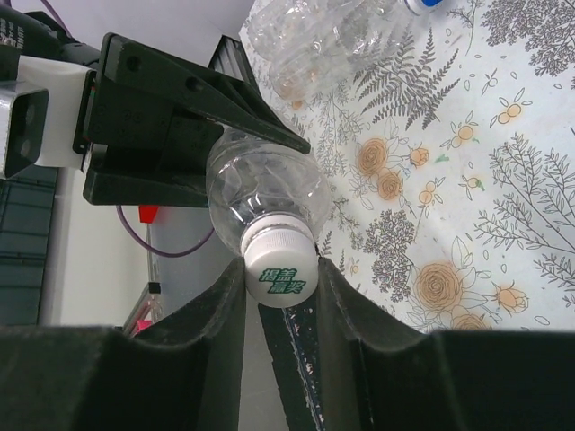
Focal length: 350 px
[request] Teleop here, how wide is the white cap near (278,246) so I can set the jaws? (Unit: mm) Roughly is fine.
[reply] 27 mm
[request] how far the white cap near (278,246) from the bottle near (270,201)
(Unit: mm) Roughly is fine.
[reply] 33 mm
[request] The white cap near (278,246) and the bottle near (270,201): which of them is farther from the lens?
[reply] The bottle
